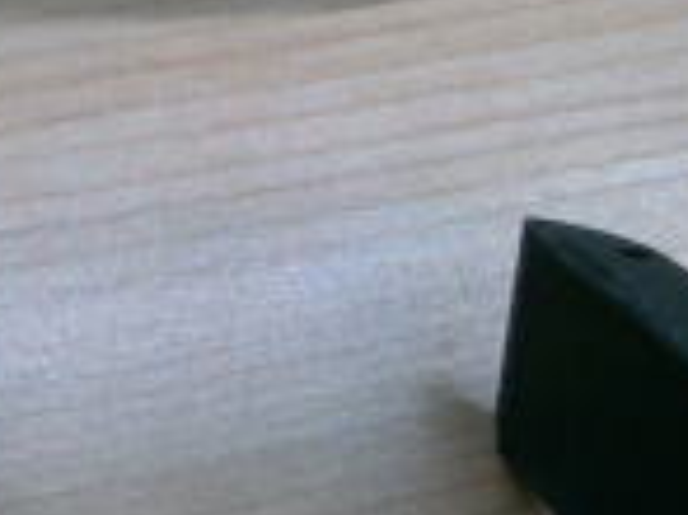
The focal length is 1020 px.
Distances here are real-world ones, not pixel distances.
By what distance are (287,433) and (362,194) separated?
31mm

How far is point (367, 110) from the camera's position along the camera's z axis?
0.13 m

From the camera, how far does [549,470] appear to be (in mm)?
92

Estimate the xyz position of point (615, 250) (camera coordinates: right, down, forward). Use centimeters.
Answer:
(2.1, -0.1, 9.0)

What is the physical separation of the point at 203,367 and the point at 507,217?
41 mm

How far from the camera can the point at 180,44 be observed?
0.13m

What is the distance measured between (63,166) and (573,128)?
6.3 centimetres

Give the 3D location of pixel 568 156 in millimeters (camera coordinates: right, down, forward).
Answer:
(26, -12, 133)

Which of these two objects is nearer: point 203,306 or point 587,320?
point 587,320

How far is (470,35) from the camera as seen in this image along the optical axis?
0.14 m

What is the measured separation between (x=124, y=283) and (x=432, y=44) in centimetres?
5.3

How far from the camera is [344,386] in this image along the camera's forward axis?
11.2 centimetres

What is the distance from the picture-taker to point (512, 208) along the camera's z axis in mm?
128

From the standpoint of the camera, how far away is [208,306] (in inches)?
4.45

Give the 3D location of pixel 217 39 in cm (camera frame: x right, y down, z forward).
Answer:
(-1.7, -2.8, 13.1)

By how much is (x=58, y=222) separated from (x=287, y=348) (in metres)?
0.03

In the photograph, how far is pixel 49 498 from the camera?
0.10m

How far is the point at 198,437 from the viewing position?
0.11 meters
